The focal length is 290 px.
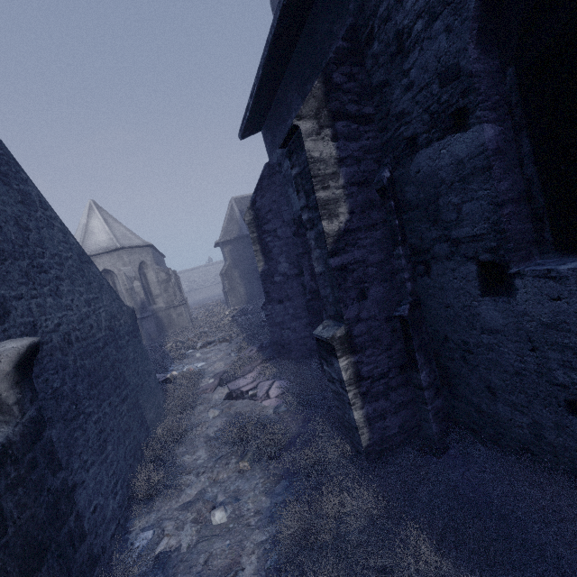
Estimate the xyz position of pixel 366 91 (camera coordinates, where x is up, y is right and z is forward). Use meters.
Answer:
(2.73, 1.08, 4.00)

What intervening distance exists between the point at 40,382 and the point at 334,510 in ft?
13.0

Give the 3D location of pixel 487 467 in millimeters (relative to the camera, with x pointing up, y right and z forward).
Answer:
(-2136, 2373, 3443)

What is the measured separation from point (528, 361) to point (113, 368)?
22.1ft

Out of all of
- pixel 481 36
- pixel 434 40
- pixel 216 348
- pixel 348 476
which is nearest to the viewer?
pixel 481 36

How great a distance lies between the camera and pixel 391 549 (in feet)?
9.44

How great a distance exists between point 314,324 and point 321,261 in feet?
12.2

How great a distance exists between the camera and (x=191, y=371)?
36.1 feet

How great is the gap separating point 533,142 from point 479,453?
11.9 feet

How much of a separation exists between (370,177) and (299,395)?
15.9 ft

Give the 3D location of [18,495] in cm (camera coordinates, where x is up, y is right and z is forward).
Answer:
(-181, -236, 253)

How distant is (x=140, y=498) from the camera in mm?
4988

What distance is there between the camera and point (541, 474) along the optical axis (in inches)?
120

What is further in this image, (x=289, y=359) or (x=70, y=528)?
(x=289, y=359)

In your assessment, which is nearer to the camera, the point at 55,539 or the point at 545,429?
the point at 55,539

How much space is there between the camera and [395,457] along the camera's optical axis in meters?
3.96

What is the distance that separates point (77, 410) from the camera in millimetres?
4246

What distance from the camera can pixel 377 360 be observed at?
4.06 metres

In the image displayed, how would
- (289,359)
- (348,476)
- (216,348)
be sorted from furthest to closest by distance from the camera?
(216,348), (289,359), (348,476)

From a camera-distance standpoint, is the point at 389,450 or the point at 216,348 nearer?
the point at 389,450

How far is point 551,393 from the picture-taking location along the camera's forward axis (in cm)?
288

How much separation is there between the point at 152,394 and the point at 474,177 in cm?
819

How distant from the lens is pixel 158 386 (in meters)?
8.21
